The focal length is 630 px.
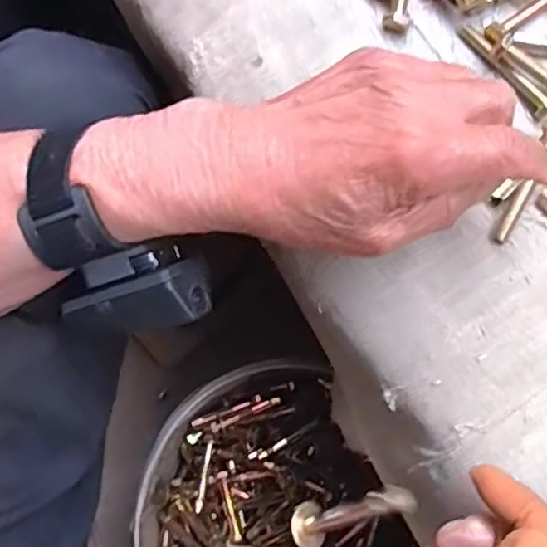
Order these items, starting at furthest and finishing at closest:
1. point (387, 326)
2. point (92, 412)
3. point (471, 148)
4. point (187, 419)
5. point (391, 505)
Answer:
1. point (187, 419)
2. point (92, 412)
3. point (387, 326)
4. point (391, 505)
5. point (471, 148)

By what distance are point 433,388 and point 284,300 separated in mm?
467

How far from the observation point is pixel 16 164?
10.84 inches

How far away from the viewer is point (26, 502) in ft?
1.28

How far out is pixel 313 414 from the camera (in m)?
0.56

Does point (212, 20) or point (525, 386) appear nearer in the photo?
point (525, 386)

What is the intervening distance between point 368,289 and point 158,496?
338 millimetres

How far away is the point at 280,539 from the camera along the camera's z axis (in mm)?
547

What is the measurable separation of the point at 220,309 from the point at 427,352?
1.567 feet

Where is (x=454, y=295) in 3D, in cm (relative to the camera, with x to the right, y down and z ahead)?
(8.6, 1.0, 29.3)

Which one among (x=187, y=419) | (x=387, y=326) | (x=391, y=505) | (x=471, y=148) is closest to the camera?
(x=471, y=148)

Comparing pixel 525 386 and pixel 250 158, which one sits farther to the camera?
pixel 525 386

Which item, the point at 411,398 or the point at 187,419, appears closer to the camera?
the point at 411,398

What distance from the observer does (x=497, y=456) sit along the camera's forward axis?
0.28 m

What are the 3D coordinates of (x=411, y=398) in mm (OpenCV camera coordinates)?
(66, 59, 296)

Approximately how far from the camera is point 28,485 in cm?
39.0

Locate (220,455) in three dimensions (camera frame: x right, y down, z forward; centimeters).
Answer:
(-4.8, 16.7, 58.8)

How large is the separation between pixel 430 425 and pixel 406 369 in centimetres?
2.8

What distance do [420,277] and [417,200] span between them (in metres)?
0.07

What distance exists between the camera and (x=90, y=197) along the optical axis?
0.26 meters

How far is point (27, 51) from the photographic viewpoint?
0.34 m

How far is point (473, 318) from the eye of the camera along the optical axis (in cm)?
28.9

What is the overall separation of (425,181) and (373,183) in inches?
0.75
